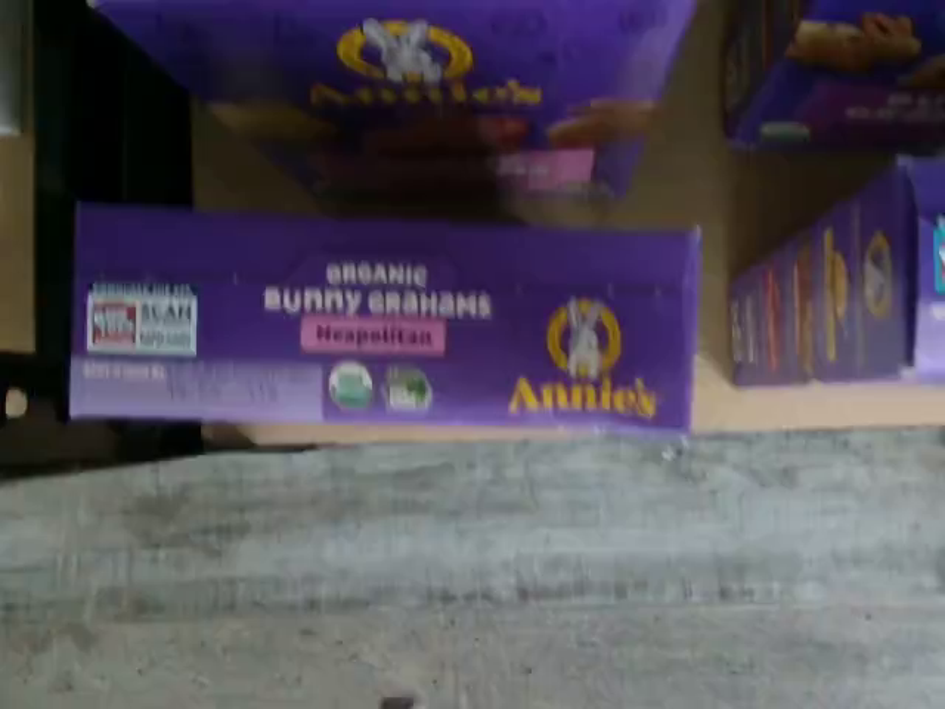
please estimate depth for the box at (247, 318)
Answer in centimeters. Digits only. 19.4
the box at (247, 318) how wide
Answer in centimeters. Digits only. 4.4
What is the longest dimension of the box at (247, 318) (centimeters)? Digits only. 13.5
